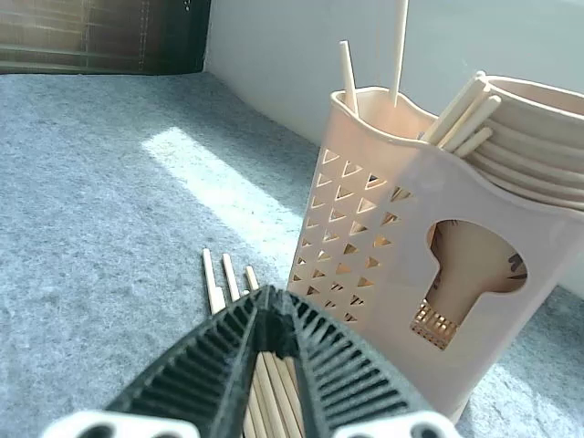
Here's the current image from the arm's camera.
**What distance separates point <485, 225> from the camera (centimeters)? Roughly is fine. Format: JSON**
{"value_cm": 19}

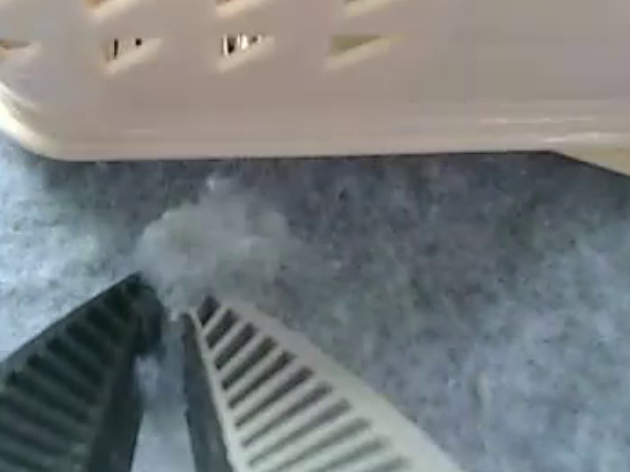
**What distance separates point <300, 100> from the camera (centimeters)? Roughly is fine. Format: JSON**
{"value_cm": 14}

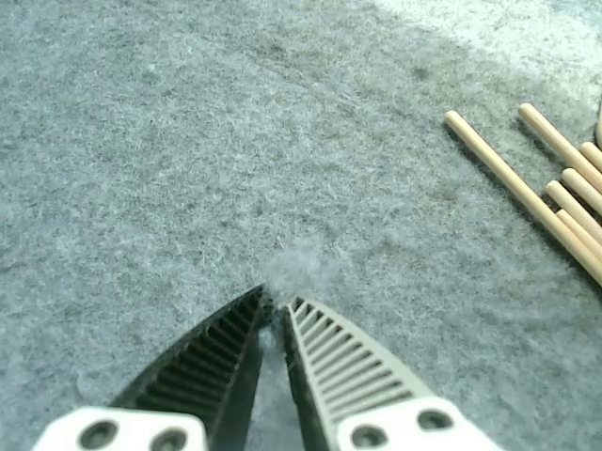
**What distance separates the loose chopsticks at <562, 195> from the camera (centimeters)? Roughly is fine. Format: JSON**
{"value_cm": 17}

